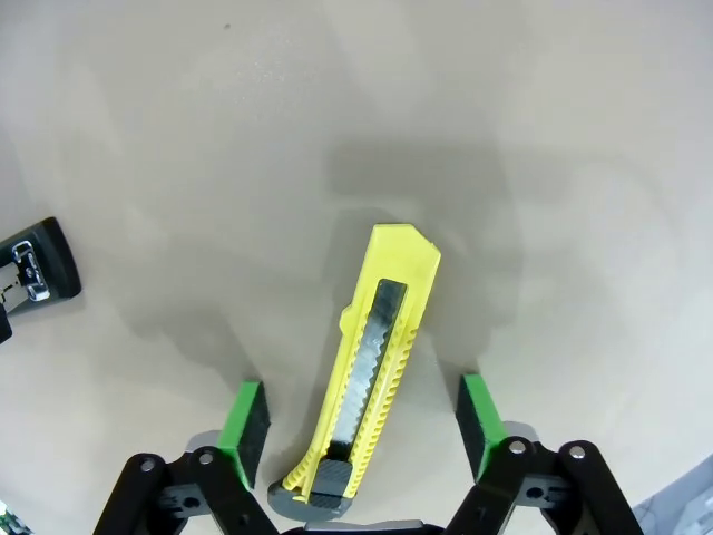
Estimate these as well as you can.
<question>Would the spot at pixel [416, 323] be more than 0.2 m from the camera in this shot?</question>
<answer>no</answer>
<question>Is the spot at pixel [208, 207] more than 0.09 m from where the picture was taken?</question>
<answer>yes</answer>
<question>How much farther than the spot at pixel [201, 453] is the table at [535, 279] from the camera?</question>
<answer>0.038 m</answer>
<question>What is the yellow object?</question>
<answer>It is a utility knife with a retractable blade.</answer>
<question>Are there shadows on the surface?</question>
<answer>Yes, there are several.</answer>
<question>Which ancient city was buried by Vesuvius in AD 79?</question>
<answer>Pompeii was buried when Mount Vesuvius erupted in AD 79.</answer>
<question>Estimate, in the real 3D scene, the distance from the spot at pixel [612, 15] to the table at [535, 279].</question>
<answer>0.101 m</answer>
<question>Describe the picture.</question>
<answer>A yellow utility knife lies on a pale, plain surface between the black and green fingers of a gripper, with a partly visible black object at the left edge.</answer>
